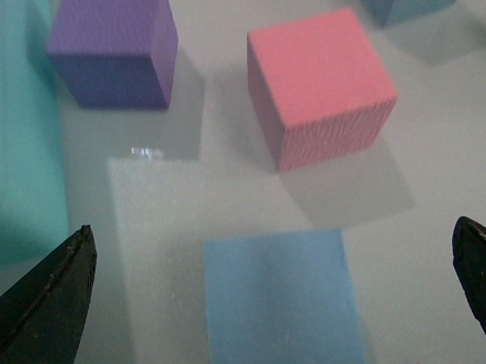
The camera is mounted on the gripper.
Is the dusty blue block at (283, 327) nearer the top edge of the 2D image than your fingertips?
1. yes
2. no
2
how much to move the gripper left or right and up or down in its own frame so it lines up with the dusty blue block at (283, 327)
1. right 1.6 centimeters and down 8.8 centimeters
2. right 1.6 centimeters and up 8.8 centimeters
1
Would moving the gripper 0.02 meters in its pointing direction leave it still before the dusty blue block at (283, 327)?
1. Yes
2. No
1
